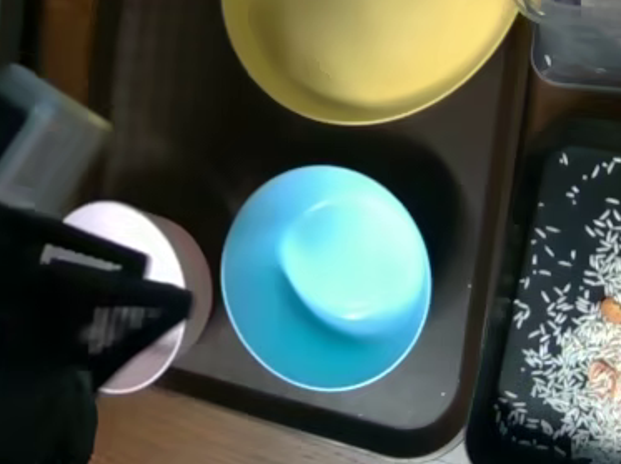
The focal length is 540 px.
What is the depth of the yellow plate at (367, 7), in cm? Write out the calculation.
True size ≈ 17.2 cm
Edge pixels: (225, 21), (511, 21)
Size in the image = 511 − 225 = 286 px
Distance = focal length × true size / size in the image = 540 × 17.2 / 286 = 32.5 cm
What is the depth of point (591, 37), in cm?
26.2
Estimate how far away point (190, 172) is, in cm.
36.7
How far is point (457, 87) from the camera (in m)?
0.292
